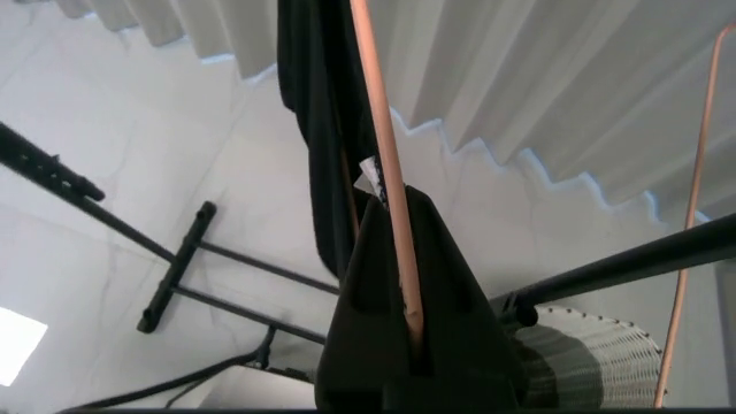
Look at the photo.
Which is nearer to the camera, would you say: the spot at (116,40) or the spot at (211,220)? the spot at (211,220)
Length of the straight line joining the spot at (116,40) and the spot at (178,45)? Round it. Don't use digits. twenty-three centimetres
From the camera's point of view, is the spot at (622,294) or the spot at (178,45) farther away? the spot at (178,45)
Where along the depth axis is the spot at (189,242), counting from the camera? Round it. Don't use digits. one hundred eleven centimetres
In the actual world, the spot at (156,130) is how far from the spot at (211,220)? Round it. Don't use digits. thirty-nine centimetres
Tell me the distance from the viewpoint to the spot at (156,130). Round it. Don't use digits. one hundred twenty-six centimetres
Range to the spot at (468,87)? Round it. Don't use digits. one hundred eleven centimetres
